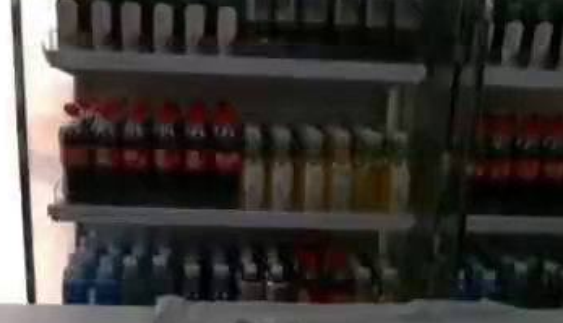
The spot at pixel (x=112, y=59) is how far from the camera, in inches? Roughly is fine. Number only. 48
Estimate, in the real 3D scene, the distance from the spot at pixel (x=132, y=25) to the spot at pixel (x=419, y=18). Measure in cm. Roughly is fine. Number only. 68
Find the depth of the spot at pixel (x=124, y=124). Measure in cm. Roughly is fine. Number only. 127
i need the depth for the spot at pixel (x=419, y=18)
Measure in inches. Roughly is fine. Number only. 53
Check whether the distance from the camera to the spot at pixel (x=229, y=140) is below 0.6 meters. no
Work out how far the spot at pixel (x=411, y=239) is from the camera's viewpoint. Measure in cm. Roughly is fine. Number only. 137
